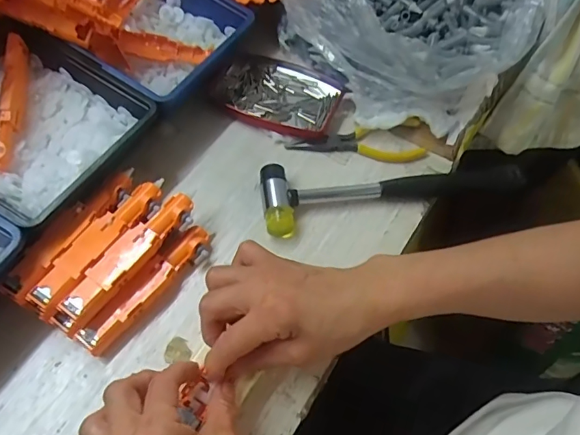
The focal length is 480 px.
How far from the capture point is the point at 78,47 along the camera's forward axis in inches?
16.09

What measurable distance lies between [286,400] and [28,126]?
0.308 metres

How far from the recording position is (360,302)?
0.289 meters

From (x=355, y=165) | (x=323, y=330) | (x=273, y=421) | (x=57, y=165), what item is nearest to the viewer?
(x=323, y=330)

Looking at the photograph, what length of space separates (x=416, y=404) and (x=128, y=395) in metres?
0.399

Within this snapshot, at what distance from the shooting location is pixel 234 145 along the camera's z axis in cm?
45.3

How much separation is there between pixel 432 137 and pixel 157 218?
0.866 ft

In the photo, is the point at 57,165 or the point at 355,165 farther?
the point at 355,165

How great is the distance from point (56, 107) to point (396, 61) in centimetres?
30.1

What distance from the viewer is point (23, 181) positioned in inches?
14.84

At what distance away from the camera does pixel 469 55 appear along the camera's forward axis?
1.411 ft

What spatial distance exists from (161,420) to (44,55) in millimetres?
327

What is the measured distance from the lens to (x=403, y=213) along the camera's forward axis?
0.419m

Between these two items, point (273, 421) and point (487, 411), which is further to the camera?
point (487, 411)

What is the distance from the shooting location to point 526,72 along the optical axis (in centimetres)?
43.7

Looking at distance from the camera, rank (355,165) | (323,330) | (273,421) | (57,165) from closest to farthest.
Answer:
(323,330) < (273,421) < (57,165) < (355,165)

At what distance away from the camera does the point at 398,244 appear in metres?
0.409

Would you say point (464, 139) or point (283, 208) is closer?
point (283, 208)

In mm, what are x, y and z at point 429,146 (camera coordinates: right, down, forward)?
(133, -67, 456)

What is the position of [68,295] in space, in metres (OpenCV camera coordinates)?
(-0.154, 0.054, 0.332)

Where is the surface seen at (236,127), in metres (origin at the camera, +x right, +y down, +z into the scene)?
(-0.051, -0.087, 0.461)

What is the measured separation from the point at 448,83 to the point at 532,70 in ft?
0.269

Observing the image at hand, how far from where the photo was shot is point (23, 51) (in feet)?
1.335
